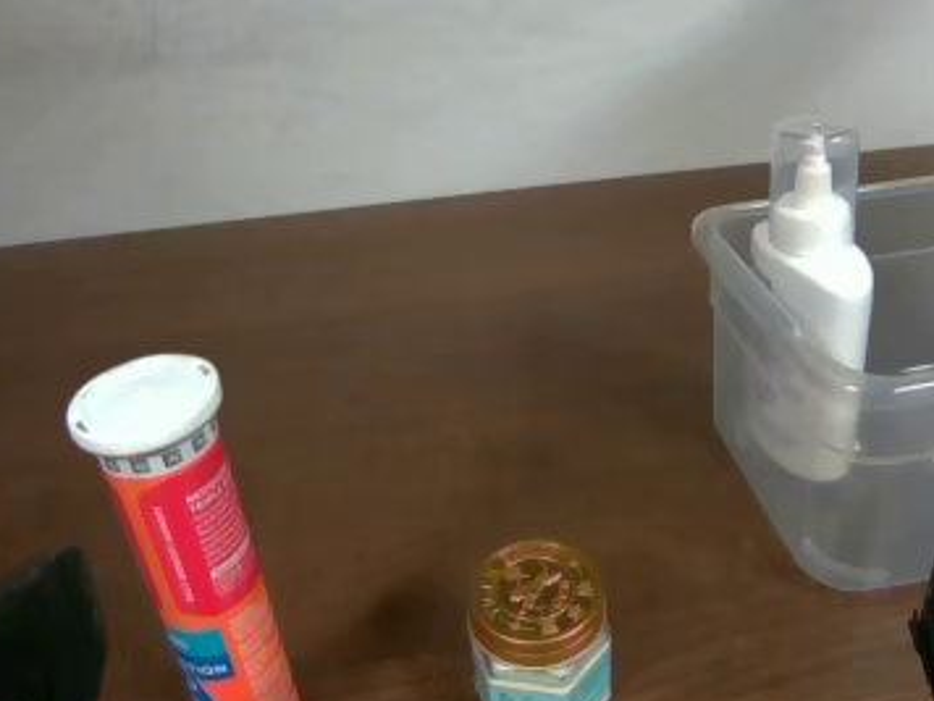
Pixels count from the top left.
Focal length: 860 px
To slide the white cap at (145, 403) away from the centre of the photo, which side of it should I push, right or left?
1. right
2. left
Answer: 1
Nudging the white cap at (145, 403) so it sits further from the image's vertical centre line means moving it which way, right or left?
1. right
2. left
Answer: 2
